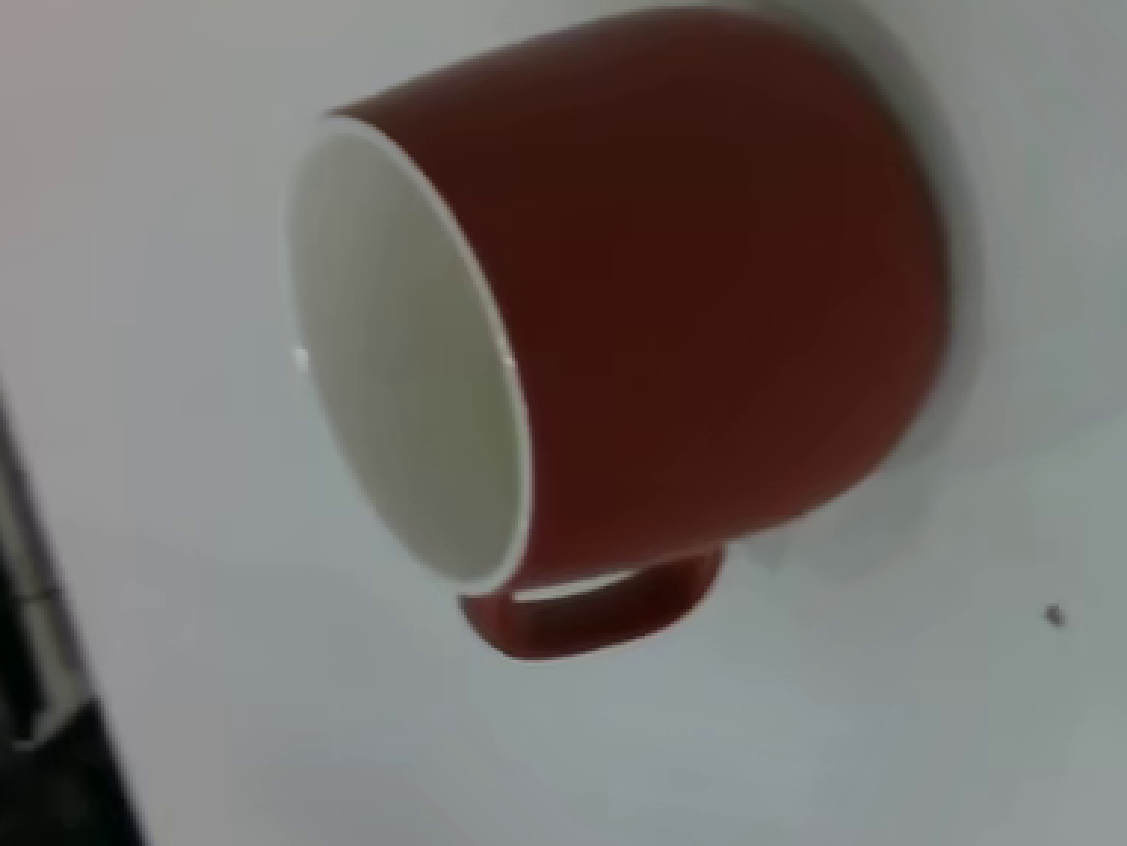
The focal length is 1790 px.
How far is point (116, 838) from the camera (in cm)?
220.5
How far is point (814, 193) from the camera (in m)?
0.287
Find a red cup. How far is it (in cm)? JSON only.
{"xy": [619, 261], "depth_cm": 26.6}
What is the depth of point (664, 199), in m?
0.273
